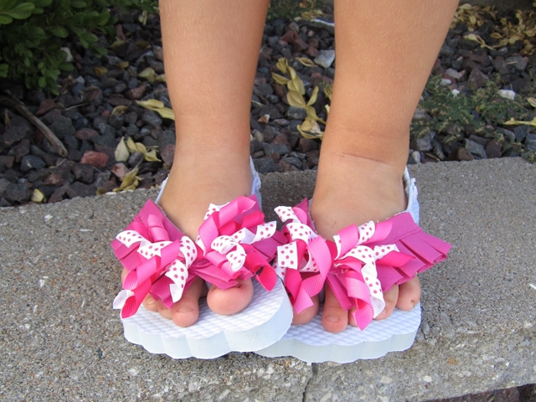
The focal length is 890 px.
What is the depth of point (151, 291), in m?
0.425
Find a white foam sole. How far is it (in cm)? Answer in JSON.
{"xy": [215, 327], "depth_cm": 41.7}
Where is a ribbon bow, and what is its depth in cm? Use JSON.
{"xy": [152, 260], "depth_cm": 42.3}
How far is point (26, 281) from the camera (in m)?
0.481
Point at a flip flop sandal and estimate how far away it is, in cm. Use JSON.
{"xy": [210, 262], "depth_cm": 42.6}
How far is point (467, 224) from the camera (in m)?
0.536
